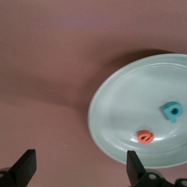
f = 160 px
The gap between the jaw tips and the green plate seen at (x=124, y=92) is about 4.1 inches.
